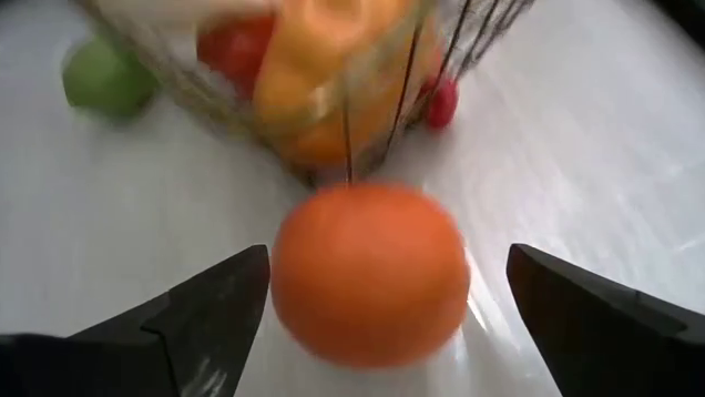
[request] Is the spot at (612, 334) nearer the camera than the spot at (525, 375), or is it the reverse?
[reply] the spot at (612, 334)
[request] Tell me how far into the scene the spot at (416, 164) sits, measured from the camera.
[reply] 21.3 cm
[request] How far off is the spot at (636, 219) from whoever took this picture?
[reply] 17.9 cm
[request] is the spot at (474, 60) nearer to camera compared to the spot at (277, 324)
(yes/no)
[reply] no
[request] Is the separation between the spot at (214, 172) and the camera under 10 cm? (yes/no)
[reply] no
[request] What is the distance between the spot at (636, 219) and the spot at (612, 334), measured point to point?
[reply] 14.7 cm
